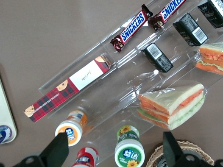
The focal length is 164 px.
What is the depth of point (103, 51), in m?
0.490
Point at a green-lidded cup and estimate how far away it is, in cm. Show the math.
Position in the image: (130, 153)
Edges: (114, 148), (143, 148)
Span in pixels = 143 - 114 = 29 px
True span: about 5.2 cm
Depth = focal length * true span / span in pixels = 164 * 5.2 / 29 = 29.4 cm
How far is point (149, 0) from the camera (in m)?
0.472
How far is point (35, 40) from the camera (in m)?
0.481
